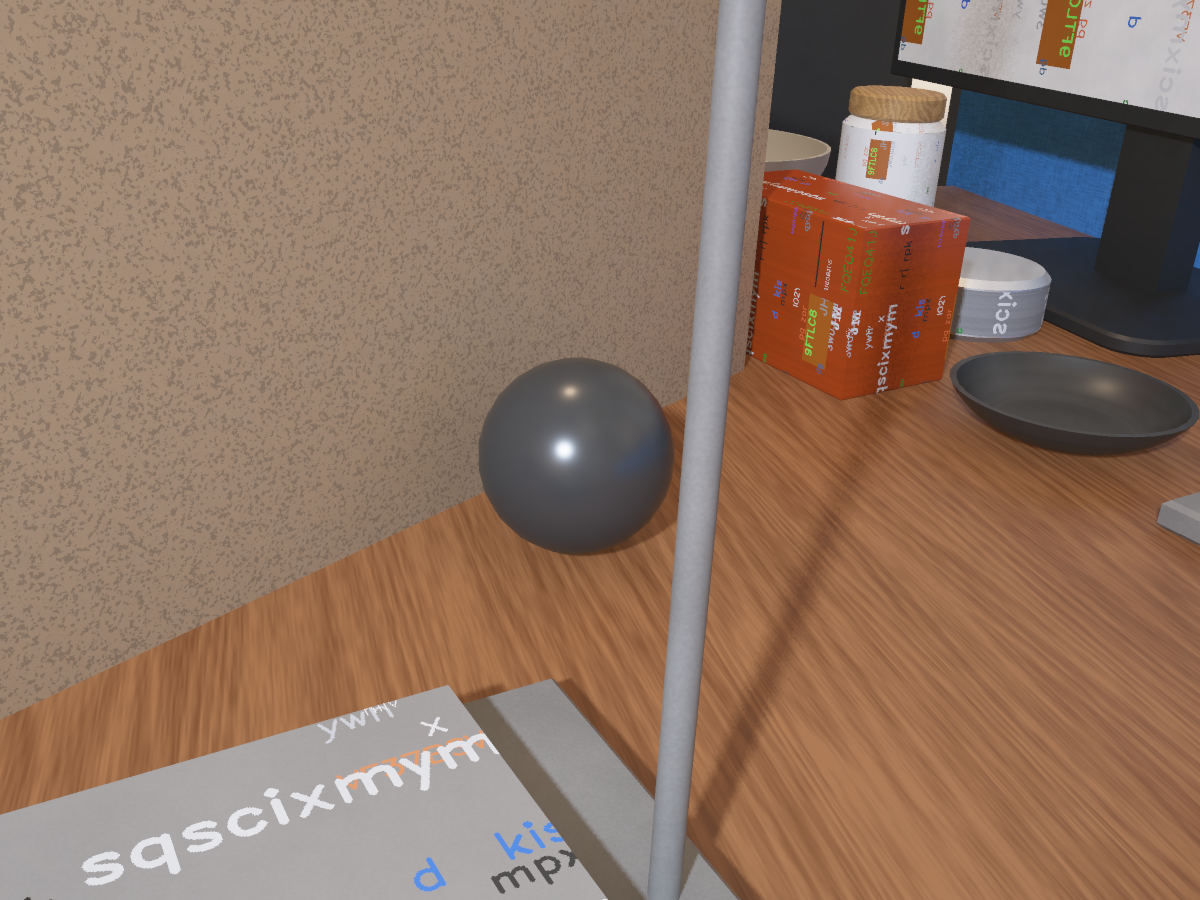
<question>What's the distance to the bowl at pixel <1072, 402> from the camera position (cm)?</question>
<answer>53.7</answer>
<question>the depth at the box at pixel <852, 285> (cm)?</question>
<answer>51.7</answer>
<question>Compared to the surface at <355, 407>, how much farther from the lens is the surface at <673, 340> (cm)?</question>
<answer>14.3</answer>
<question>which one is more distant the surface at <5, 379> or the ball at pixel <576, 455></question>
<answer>ball at pixel <576, 455></answer>
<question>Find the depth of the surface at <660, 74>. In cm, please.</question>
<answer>44.7</answer>
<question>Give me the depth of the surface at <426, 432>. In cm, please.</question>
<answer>39.8</answer>
